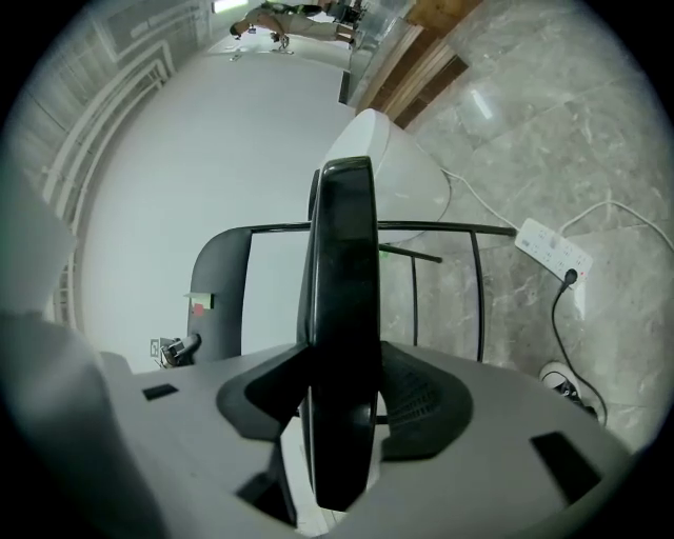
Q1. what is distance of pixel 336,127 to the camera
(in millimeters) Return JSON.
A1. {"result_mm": 1136}

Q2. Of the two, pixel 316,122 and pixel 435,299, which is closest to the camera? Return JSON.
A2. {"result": "pixel 435,299"}

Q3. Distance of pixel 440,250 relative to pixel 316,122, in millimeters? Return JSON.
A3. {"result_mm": 1411}

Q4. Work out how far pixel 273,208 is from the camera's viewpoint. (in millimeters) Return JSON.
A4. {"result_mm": 970}

